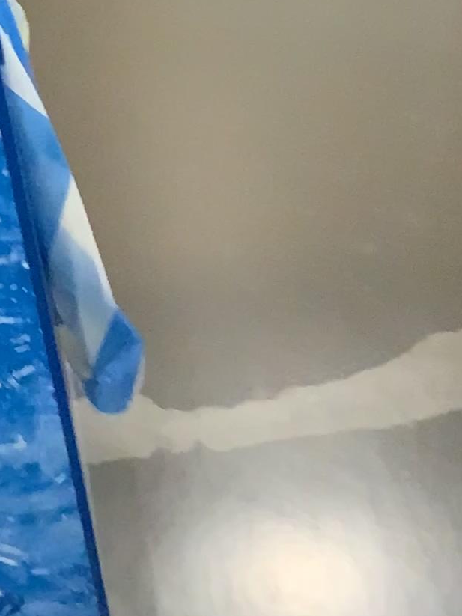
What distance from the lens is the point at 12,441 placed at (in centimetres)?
116

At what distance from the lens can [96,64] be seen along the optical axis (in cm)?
243

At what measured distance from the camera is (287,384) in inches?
70.2

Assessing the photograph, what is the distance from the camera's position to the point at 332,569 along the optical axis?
5.07 ft

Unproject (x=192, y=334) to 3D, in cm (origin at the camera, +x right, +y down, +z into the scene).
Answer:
(-6, 4, 187)

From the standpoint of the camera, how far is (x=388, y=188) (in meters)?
2.10

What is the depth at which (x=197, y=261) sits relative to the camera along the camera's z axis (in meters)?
1.99

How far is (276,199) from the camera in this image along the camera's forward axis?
210cm

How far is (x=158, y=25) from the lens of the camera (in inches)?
99.6

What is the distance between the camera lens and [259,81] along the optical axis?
2.37 metres
